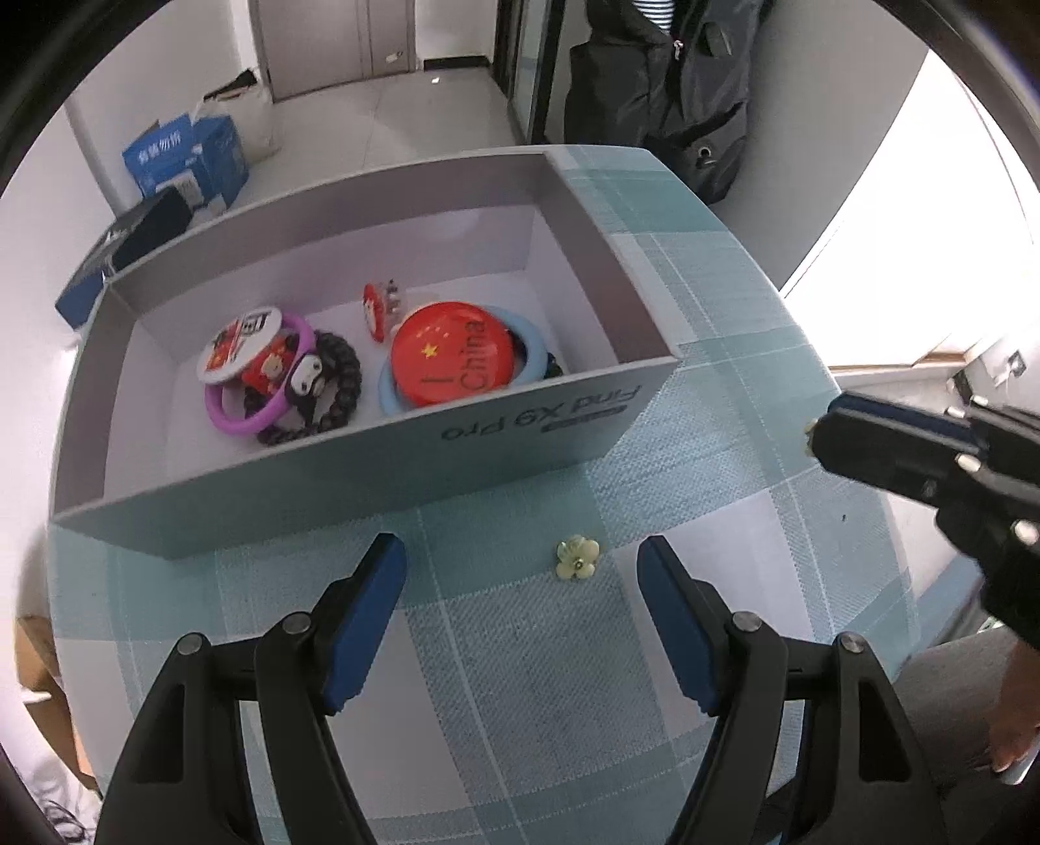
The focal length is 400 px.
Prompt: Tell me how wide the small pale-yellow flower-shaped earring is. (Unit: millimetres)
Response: 13mm

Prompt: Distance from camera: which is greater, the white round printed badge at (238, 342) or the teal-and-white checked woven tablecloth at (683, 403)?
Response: the teal-and-white checked woven tablecloth

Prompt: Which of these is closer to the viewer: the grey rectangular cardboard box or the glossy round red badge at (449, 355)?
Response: the grey rectangular cardboard box

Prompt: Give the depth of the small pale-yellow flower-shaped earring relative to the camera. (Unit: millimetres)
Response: 122mm

